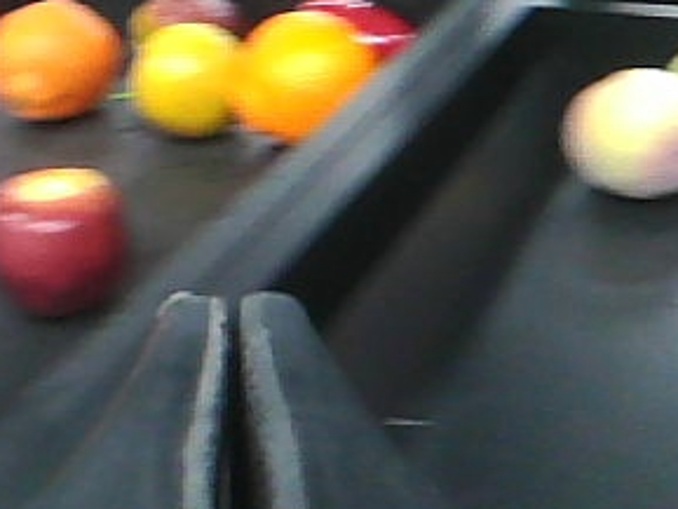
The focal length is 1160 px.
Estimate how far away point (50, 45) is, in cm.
86.5
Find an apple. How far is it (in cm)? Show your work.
Location: (50, 221)
Opposite edges: (43, 170), (67, 314)
Span in the image = √((67 - 43)² + (314 - 170)²) = 146 px
True span ≈ 8.0 cm
Distance from the camera = focal length × true span / span in the image = 1160 × 8.0 / 146 = 63.6 cm
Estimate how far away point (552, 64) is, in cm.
85.0
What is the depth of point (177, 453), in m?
0.09
